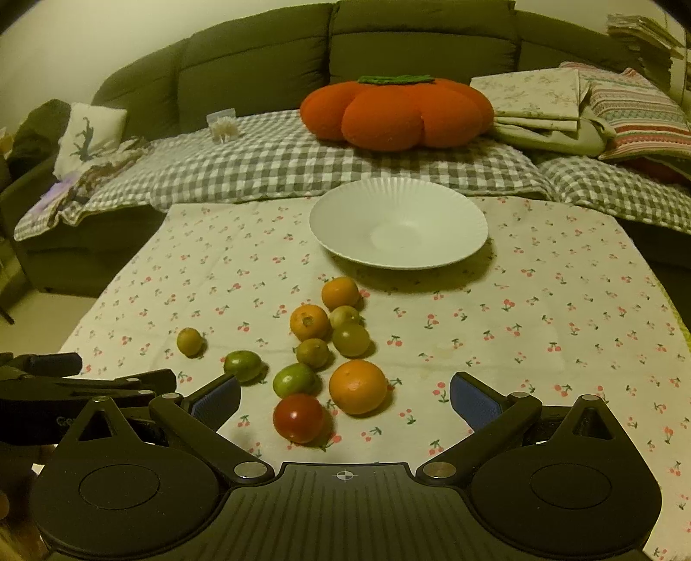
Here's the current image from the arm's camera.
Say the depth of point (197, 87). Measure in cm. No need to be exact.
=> 89 cm
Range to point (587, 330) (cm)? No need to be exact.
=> 26 cm
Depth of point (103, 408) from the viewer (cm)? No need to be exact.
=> 7 cm
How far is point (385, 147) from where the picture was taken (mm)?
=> 463 mm
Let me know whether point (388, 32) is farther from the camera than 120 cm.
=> no
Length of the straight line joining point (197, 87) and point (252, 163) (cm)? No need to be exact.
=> 74 cm
